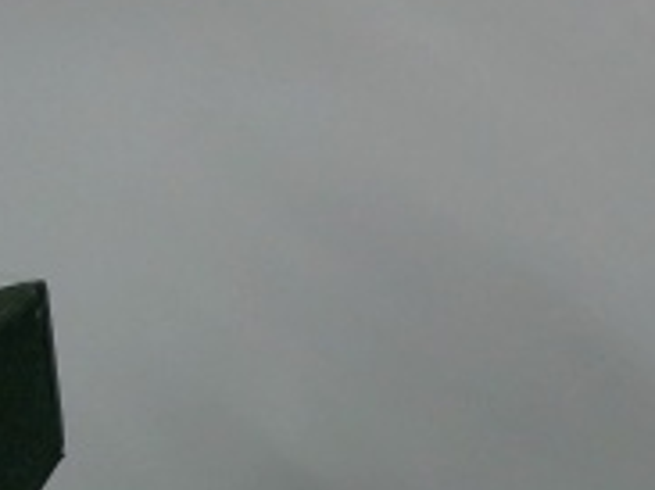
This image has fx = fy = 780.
pixel column 495, row 252 distance from viewpoint (inches) = 7.8
camera-to-pixel column 195, row 105 distance (inches) = 8.3
depth reading for pixel column 280, row 413 (inches) = 6.3
